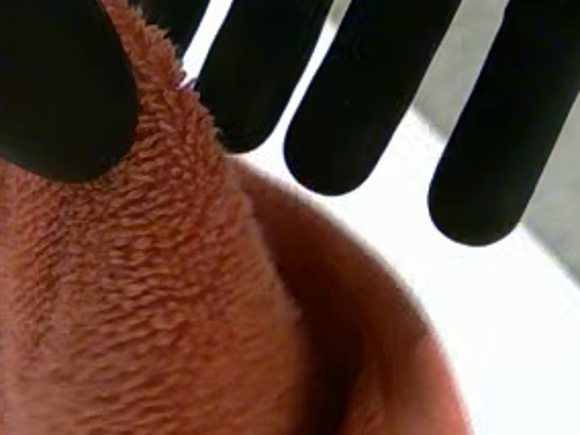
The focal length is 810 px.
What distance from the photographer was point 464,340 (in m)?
0.49

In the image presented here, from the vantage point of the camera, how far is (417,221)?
1.827ft

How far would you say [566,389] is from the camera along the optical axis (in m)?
0.53

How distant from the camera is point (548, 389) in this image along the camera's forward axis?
0.51 meters

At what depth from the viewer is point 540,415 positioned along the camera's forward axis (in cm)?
48.9

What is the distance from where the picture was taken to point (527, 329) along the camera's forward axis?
0.55 metres
